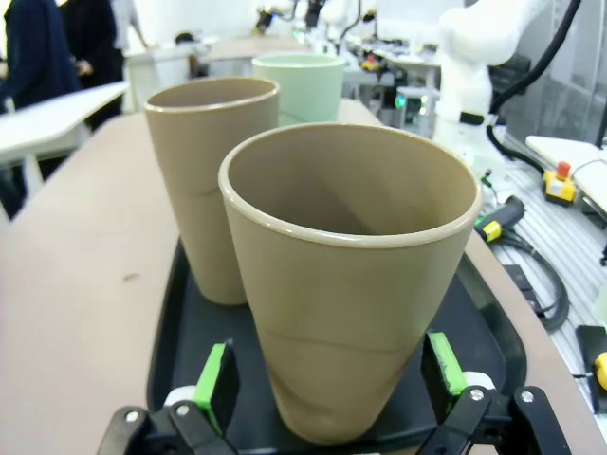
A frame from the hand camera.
* **3D dist point (495, 199) to point (349, 395):** 0.653 meters
* **dist point (381, 432) to point (541, 123):** 3.672 meters
* **point (541, 123) vs point (381, 432) nearer camera:** Point (381, 432)
* **point (415, 115) depth value:** 2.961 meters
